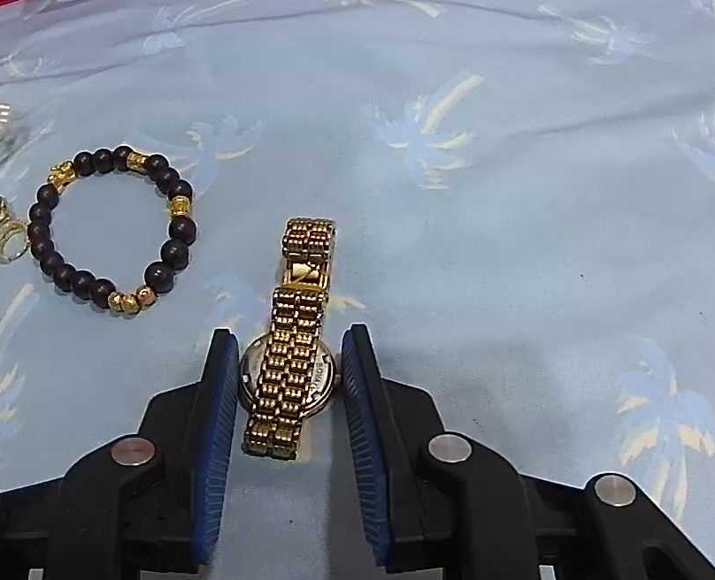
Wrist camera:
The distance from the camera to the surface at (43, 2) is 26 centimeters.
Looking through the camera, the surface at (203, 519) is about 7 centimeters away.
The z-distance from the camera to the surface at (349, 293) is 14 centimeters.
Along the camera's viewing axis, the surface at (631, 41) is 19 centimeters out.
The surface at (330, 199) lies at roughly 16 centimeters from the camera.
Taking depth into account, the surface at (330, 199) and the surface at (631, 41) are 15 centimeters apart.
From the viewpoint of this photo, the surface at (317, 0) is 22 centimeters away.
The segment joining the surface at (43, 2) and the surface at (646, 199) has a length of 33 centimeters.
